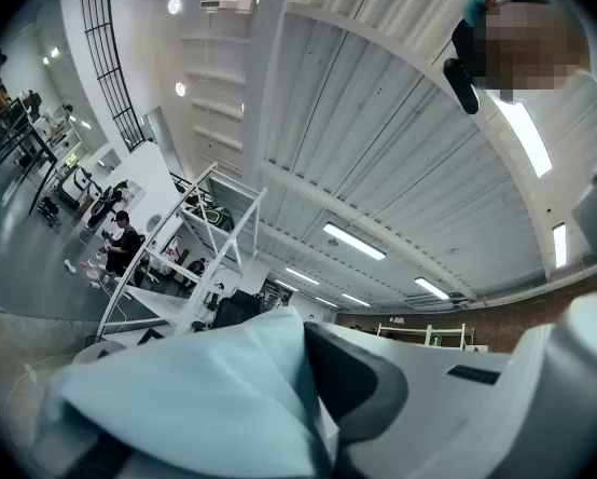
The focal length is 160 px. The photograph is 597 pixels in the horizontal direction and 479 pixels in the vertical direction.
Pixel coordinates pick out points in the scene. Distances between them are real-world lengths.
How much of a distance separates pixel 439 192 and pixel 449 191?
14.0 centimetres

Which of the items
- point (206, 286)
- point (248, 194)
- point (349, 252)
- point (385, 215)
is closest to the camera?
point (206, 286)

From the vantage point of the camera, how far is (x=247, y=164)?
2.223m

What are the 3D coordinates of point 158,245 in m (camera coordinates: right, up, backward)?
(-3.663, -0.153, -3.524)

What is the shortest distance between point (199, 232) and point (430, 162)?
8.787 feet

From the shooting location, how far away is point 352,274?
4.345 m

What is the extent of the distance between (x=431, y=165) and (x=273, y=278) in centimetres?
551.0

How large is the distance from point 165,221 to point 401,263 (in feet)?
13.218

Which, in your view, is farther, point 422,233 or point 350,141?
point 422,233

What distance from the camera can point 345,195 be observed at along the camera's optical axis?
2.393 m

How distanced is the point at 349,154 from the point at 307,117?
26.24 inches

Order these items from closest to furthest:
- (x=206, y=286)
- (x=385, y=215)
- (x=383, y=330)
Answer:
(x=206, y=286) < (x=385, y=215) < (x=383, y=330)

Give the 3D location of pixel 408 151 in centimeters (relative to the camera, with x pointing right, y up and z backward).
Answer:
(120.6, 97.0, -144.4)

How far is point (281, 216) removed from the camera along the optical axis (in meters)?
3.557

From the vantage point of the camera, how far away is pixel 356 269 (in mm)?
4318

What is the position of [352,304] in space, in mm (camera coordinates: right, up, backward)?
(2143, -2587, -5965)

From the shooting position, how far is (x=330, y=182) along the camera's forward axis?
229.2cm

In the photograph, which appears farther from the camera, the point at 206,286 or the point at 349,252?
the point at 349,252

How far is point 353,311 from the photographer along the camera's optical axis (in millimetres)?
5963

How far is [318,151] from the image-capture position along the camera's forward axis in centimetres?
193.5

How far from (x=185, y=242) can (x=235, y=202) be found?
191.48 inches

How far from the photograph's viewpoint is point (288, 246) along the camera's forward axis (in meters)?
4.704

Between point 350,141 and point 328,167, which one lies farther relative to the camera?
point 328,167
